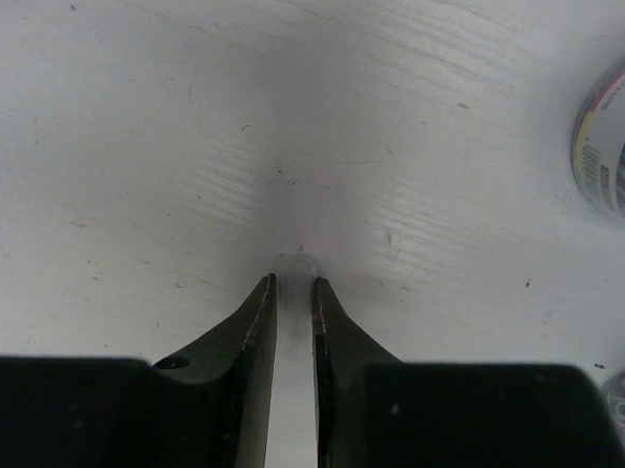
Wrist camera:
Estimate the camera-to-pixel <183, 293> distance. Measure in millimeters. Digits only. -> 153
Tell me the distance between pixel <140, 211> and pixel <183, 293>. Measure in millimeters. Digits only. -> 34
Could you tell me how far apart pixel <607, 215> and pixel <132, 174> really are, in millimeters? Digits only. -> 151
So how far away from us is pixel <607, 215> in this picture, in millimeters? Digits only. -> 125
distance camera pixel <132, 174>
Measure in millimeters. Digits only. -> 135
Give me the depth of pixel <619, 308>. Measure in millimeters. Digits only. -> 150
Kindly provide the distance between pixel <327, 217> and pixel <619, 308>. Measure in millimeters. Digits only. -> 114
